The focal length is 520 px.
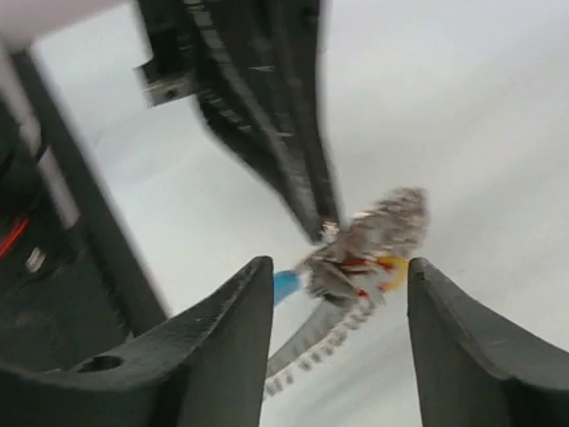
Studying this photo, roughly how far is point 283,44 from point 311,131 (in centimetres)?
3.2

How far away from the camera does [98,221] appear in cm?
55.4

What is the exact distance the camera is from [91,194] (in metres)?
0.574

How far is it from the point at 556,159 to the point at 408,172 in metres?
0.161

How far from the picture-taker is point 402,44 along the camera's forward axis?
25.43 inches

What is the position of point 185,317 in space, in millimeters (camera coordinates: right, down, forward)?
(-19, 20, 102)

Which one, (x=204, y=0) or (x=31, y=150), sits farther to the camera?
(x=31, y=150)

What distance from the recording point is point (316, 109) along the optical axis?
18.8 cm

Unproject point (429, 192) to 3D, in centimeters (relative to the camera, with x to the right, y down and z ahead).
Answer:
(15.0, -2.2, 52.2)

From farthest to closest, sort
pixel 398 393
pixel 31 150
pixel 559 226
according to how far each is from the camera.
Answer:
1. pixel 31 150
2. pixel 559 226
3. pixel 398 393

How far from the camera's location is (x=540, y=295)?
1.467 ft

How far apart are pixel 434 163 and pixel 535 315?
0.617 ft

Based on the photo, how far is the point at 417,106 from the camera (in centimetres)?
58.6

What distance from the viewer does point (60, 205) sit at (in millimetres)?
565

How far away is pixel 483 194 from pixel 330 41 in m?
0.290

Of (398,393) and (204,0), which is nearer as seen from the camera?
(204,0)

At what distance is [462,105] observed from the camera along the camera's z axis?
58.0cm

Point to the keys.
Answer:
[372,242]
